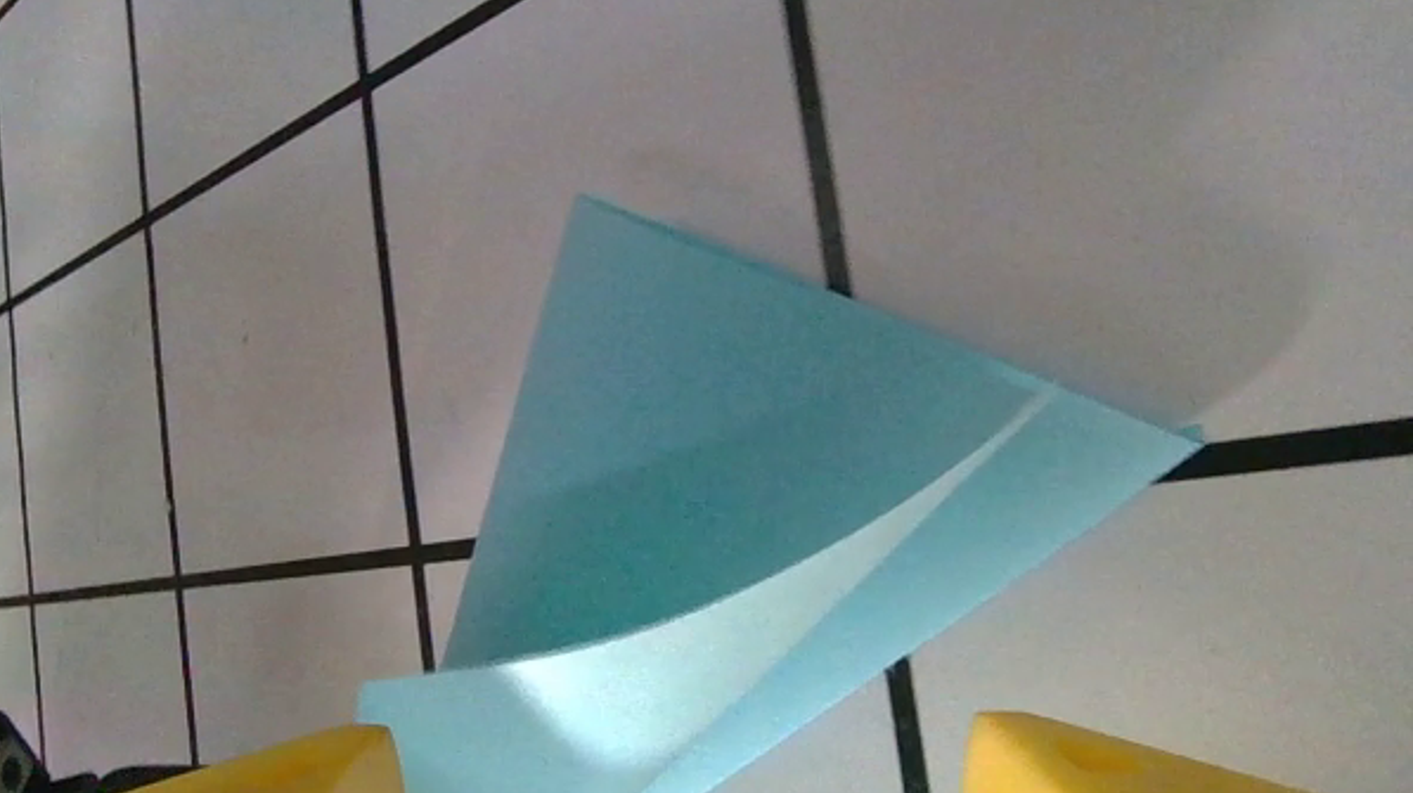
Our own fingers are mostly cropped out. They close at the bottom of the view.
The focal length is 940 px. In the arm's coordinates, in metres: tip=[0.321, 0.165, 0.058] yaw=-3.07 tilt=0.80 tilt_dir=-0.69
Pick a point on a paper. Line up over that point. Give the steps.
Paper: at (763, 484)
Spot straight below the gripper: (876, 682)
Error right in the picture ≈ -0.017 m
Error up in the picture ≈ 0.027 m
Picture right, in the arm's axes = (cos(yaw), sin(yaw)) = (cos(-3.07), sin(-3.07)) = (-0.997, -0.072)
Picture up, in the arm's axes = (-sin(yaw), cos(yaw)) = (0.072, -0.997)
Move = error right × picture right + error up × picture up = -0.017 × (-0.997, -0.072) + 0.027 × (0.072, -0.997) = (0.019, -0.026) m
Target = tip + move = (0.321, 0.165) + (0.019, -0.026) = (0.340, 0.139) m
Length of the move = √(0.019² + (-0.026)²) = 0.032 m
Already lined up (within 0.02 m)? 0.032 ≥ 0.02, so no
